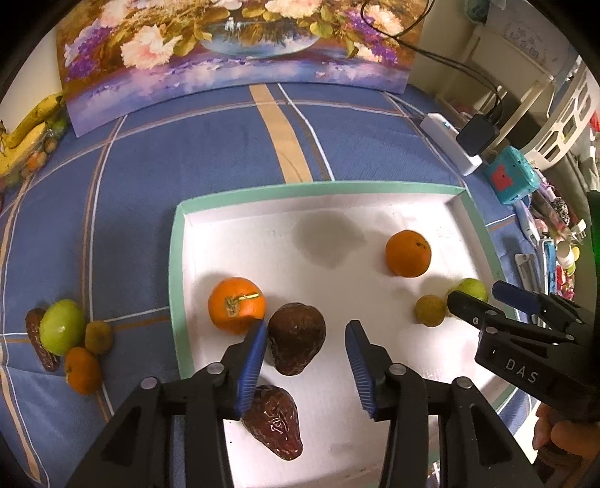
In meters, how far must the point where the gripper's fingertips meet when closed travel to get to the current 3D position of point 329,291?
0.044

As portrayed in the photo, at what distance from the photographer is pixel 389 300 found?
17.3cm

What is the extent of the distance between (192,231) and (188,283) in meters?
0.043

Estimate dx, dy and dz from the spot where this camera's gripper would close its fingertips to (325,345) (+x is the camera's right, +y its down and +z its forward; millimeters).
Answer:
(16, 22, 21)

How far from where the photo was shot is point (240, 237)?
16.9 cm

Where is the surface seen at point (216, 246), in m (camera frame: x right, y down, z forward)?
(-0.065, -0.013, 0.163)

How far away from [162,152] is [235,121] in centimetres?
8.8

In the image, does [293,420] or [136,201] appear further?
[136,201]

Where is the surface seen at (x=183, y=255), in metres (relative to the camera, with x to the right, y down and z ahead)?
(-0.082, -0.006, 0.143)

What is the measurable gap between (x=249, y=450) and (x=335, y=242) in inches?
6.68

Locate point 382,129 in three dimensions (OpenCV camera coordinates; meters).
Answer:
(0.107, -0.182, 0.260)

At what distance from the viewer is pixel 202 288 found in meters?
0.150

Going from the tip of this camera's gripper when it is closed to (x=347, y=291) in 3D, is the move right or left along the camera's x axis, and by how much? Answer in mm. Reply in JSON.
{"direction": "right", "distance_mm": 33}

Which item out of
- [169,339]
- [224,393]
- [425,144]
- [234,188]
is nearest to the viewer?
[224,393]

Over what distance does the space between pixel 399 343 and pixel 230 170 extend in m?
0.205

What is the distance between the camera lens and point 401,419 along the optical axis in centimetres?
5.1

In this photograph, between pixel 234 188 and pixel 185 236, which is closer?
pixel 185 236

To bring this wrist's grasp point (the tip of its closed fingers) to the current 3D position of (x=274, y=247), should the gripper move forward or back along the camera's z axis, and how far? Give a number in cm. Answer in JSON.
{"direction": "forward", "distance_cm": 4.1}

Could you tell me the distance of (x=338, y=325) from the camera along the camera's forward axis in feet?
0.520

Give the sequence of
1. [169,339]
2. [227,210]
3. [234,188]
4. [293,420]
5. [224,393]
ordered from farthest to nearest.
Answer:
[234,188], [227,210], [169,339], [293,420], [224,393]

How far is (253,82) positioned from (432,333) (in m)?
0.385

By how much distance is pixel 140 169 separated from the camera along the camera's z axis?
0.573 feet

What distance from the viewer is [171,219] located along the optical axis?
6.49 inches

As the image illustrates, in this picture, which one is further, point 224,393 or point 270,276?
point 270,276

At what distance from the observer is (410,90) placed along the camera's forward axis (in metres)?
0.370

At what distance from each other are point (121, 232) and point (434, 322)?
26.9 centimetres

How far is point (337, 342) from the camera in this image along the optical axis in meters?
0.154
